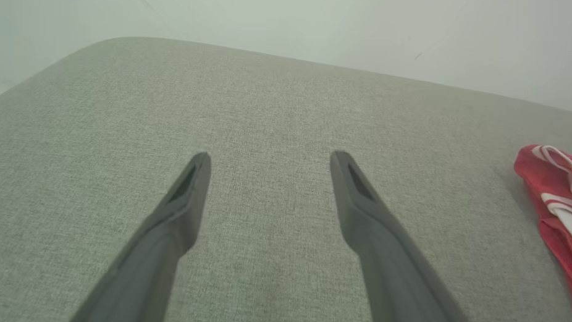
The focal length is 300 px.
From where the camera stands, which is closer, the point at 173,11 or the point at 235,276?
the point at 235,276

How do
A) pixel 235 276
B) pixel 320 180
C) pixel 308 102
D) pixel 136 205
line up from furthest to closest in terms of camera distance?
1. pixel 308 102
2. pixel 320 180
3. pixel 136 205
4. pixel 235 276

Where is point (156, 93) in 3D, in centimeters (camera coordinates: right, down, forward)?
(-13.6, -7.2, 30.5)

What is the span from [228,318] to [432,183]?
0.641 feet

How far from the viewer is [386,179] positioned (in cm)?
25.5

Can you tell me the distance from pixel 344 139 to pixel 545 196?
162mm

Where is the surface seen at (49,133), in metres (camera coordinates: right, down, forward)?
(-0.205, -0.024, 0.242)

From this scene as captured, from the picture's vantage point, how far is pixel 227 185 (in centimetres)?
22.5

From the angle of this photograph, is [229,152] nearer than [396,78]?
Yes

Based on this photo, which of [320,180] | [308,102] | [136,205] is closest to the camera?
[136,205]

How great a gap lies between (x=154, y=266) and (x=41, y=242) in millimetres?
163

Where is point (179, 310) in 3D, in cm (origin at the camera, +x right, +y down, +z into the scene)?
(-5.9, 8.3, 16.3)

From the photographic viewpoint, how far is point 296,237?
8.05 inches

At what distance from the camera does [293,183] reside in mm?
236

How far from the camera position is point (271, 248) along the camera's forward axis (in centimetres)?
19.6

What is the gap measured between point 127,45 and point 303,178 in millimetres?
364

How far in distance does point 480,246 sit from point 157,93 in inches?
12.49

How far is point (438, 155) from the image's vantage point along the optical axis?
0.29 metres

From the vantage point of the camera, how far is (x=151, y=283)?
0.213ft

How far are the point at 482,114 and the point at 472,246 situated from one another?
0.787 feet

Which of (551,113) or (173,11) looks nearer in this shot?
(551,113)

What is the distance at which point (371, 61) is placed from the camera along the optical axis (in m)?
0.65

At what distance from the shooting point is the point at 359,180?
92 millimetres
